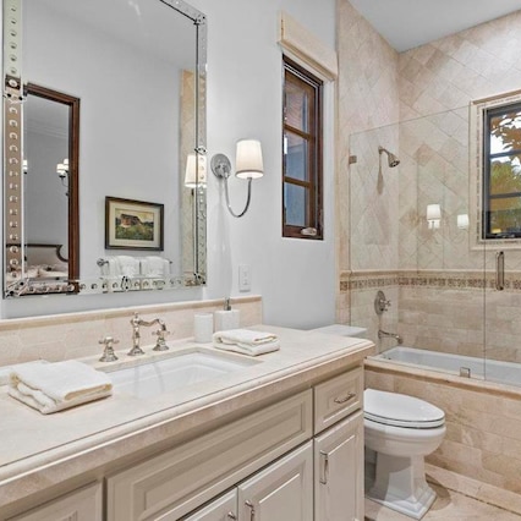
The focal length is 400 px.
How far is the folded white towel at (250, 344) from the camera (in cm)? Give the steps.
Opposite edges: (212, 337), (279, 347)
True span ~ 24.0 cm
Apparent span = sqrt((279 - 212)**2 + (347 - 337)**2) = 68 px
Depth = focal length * true span / apparent span = 400 * 24.0 / 68 = 141.2 cm
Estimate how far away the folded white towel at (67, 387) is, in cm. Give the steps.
Opposite edges: (8, 391), (112, 384)
True span ~ 23.3 cm
Apparent span = sqrt((112 - 8)**2 + (391 - 384)**2) = 104 px
Depth = focal length * true span / apparent span = 400 * 23.3 / 104 = 89.6 cm
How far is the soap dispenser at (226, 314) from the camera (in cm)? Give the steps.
Opposite edges: (226, 298), (226, 330)
True span ~ 13.5 cm
Apparent span = 330 - 298 = 32 px
Depth = focal length * true span / apparent span = 400 * 13.5 / 32 = 168.8 cm
